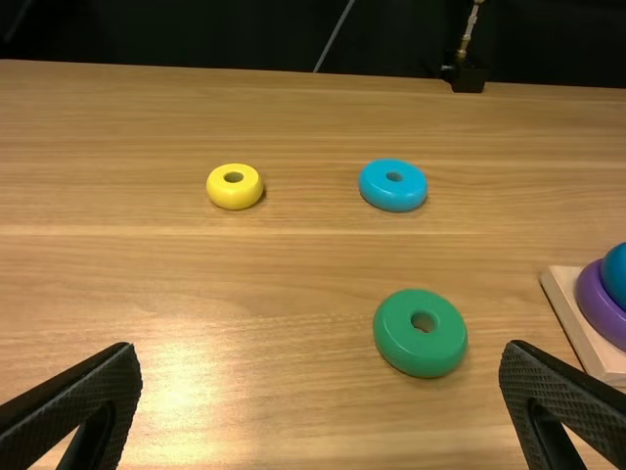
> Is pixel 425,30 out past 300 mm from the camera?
Yes
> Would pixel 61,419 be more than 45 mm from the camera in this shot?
Yes
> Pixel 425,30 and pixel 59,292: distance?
591 mm
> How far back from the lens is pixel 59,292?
253 mm
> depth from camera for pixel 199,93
491 mm
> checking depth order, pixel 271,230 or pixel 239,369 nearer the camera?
Pixel 239,369
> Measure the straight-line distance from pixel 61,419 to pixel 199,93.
491 mm
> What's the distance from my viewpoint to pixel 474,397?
219 mm
